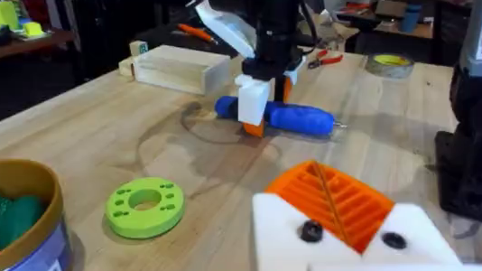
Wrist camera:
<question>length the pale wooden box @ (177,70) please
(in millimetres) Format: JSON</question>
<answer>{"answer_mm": 214}</answer>
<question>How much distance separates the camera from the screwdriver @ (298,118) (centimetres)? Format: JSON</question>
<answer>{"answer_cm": 52.8}</answer>
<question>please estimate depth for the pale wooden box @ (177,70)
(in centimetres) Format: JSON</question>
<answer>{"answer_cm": 69.8}</answer>
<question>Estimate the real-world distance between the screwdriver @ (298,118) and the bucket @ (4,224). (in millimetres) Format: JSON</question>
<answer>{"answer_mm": 402}</answer>
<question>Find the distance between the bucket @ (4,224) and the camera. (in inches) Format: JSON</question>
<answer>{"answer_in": 11.0}</answer>
